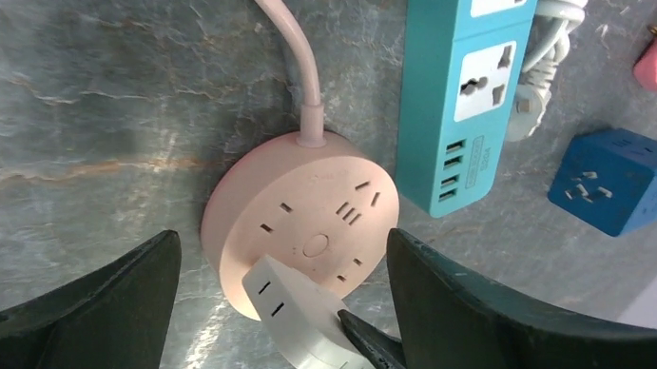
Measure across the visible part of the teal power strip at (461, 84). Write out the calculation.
Real size ~ 5.6 cm
Edge pixels: (402, 80), (514, 88)
Apparent size = sqrt((514 - 402)**2 + (88 - 80)**2) = 112 px
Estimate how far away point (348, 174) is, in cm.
18.9
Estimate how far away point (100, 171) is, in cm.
16.6
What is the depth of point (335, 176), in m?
0.186
